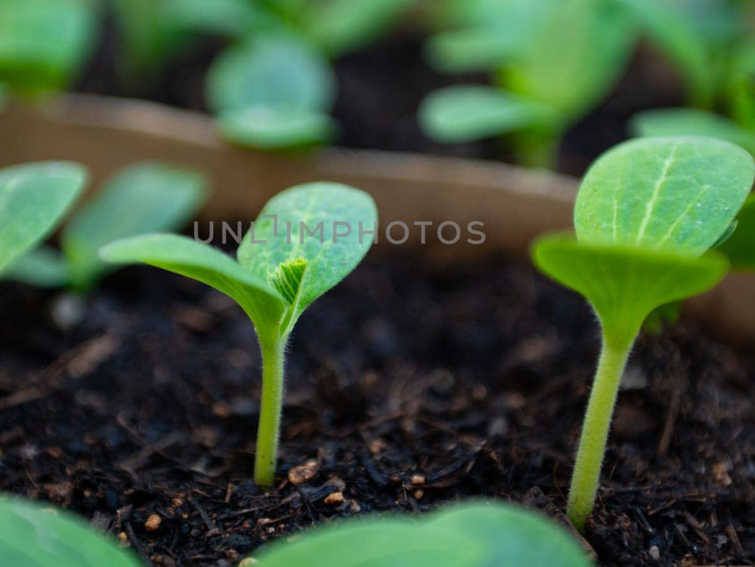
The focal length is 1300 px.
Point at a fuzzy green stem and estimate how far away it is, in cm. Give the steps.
Pixel: (597, 431)
Edge pixels: (574, 524), (615, 344)
Span in pixels = √((615 - 574)² + (524 - 344)²) = 185 px
Physical span ≈ 3.4 cm
Depth = focal length × physical span / span in pixels = 1300 × 3.4 / 185 = 23.9 cm
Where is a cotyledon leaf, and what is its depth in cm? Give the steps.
Pixel: (662, 193)
Edge pixels: (573, 213), (754, 175)
Span in pixels = √((754 - 573)² + (213 - 175)²) = 185 px
Physical span ≈ 3.3 cm
Depth = focal length × physical span / span in pixels = 1300 × 3.3 / 185 = 23.2 cm
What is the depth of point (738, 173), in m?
0.227
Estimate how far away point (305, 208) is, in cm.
24.4
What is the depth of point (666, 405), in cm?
28.1
